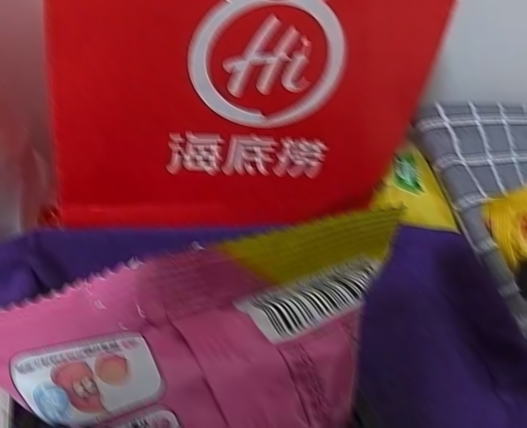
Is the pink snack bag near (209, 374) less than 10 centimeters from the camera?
yes
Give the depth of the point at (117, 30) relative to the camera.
21.0 centimeters
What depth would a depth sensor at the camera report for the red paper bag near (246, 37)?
23.2 centimeters
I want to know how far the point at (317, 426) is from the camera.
8.5 centimeters
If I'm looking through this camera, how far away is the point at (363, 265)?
11.0 centimeters
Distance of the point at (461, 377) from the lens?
30.7 centimeters
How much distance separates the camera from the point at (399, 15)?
24.7 centimeters
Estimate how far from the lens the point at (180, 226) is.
30.7 centimeters
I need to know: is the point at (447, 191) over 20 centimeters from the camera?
yes
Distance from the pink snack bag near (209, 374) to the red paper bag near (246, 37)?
19.1 centimeters
